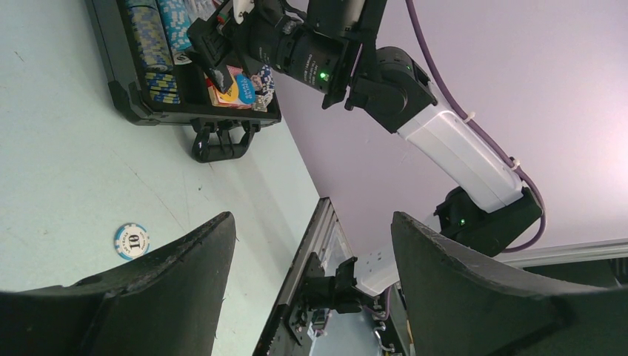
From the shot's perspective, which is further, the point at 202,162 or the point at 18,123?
the point at 202,162

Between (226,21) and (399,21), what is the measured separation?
47.0 centimetres

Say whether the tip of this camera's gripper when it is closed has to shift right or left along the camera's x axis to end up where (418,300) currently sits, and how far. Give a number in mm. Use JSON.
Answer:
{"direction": "right", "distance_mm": 37}

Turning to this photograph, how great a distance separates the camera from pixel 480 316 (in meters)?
0.069

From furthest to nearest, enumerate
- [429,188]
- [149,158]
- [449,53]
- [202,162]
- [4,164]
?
[429,188] > [449,53] > [202,162] > [149,158] > [4,164]

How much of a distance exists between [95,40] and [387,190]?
69.4cm

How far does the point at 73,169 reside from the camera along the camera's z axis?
1.032ft

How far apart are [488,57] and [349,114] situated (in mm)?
319

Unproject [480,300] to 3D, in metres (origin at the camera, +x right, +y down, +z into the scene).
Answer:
(0.036, 0.026, 0.069)

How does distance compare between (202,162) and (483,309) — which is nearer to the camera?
(483,309)

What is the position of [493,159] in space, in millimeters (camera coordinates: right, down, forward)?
(213, -24, 379)

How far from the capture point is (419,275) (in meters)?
0.109

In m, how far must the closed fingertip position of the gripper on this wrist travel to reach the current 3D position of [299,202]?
0.605

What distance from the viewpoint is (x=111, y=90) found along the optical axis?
36.1 cm

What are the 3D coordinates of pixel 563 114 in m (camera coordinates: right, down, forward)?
(0.523, -0.136, 0.664)

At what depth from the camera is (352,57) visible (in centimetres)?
31.4

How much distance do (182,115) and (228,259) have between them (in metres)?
0.313

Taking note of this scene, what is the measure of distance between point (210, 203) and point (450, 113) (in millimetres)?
352

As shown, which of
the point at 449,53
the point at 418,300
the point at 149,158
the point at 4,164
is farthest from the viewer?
the point at 449,53

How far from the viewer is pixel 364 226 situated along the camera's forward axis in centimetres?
93.6

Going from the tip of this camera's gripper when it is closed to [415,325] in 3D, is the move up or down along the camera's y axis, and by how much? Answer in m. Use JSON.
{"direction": "down", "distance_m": 0.035}

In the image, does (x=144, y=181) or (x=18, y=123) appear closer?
(x=18, y=123)

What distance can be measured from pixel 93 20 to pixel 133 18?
0.049 meters

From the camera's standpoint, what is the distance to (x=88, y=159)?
330 mm

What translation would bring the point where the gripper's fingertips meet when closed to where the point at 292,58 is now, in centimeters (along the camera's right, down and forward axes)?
(-2.2, -14.2, 17.7)

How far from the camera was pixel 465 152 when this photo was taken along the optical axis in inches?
14.49

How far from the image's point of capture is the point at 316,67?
0.320 metres
